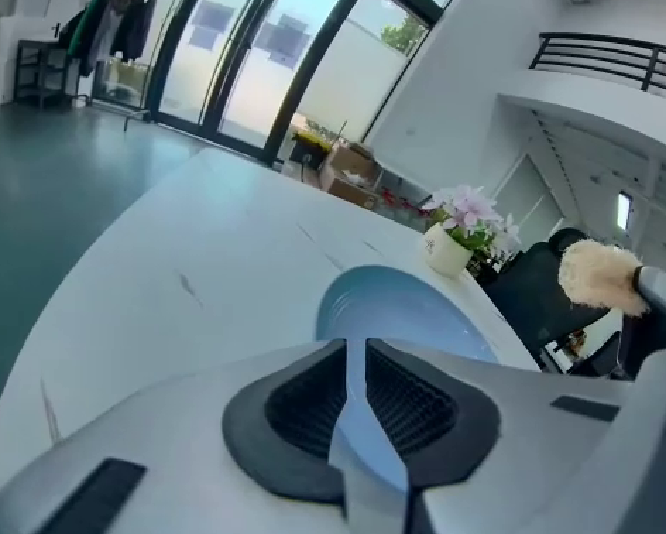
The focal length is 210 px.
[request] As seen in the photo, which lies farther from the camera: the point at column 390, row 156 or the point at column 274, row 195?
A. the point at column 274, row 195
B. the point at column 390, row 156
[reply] B
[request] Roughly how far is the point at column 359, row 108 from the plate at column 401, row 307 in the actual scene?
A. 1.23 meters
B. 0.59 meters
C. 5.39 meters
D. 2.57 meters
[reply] D
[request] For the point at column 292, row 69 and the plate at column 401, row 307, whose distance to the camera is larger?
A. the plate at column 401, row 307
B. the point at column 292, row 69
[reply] B
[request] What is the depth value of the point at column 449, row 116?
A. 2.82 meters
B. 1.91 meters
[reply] B
